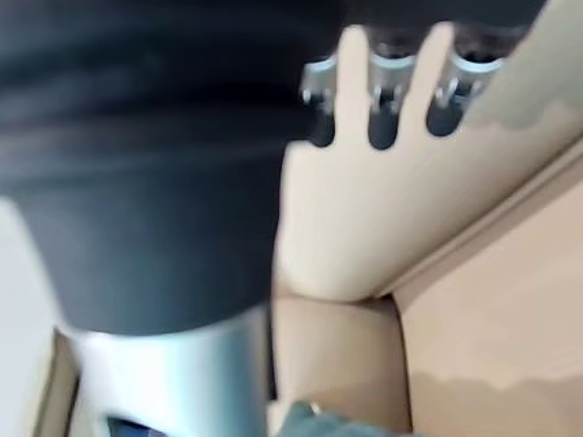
Which is at less depth: the surface at (206, 335) or the surface at (563, 410)?
Answer:
surface at (206, 335)
From where this photo was taken, how far away is the surface at (274, 414), in cm?
Answer:
42.4
How far do you reckon the surface at (461, 236) is from the surface at (27, 72), in cm?
Answer:
40.1
Estimate the camera's range to the surface at (111, 353). I need it in cm.
Answer:
6.6
